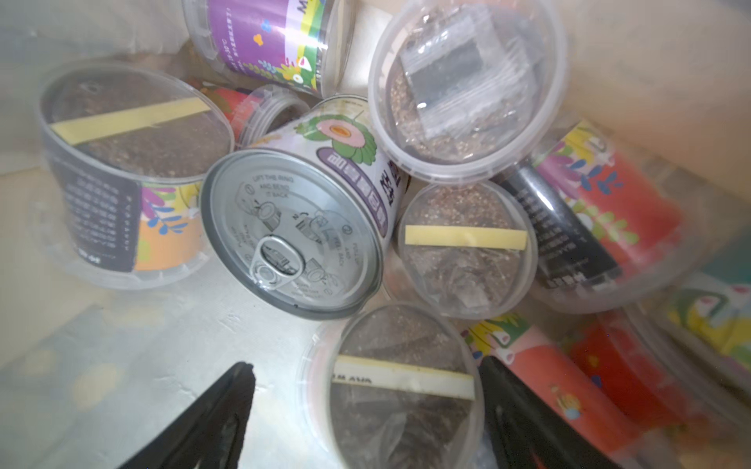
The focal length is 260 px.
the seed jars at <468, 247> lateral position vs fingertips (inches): 1.7 to the right
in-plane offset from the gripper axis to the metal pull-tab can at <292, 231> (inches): 1.4 to the left, 1.4 up
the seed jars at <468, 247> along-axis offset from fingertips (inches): 1.4
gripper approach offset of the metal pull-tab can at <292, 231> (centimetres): 4.1
